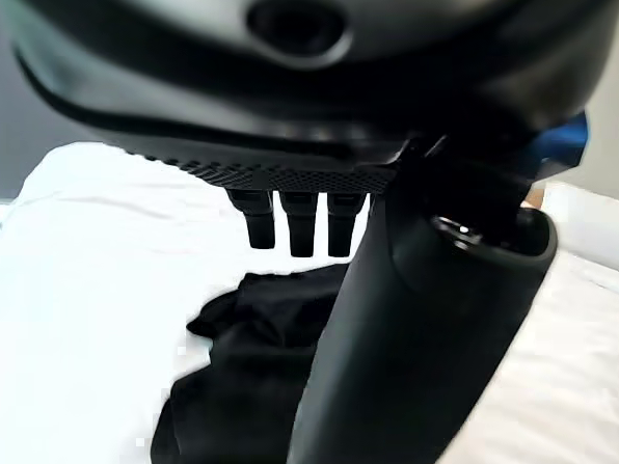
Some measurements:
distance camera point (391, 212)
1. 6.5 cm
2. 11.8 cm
1
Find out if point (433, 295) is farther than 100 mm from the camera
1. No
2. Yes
1
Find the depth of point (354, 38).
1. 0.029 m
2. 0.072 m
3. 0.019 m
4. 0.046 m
4
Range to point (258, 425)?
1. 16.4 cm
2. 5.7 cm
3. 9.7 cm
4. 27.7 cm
1
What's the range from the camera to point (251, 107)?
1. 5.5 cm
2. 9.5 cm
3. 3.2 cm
1
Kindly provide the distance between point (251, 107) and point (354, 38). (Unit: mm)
19 mm
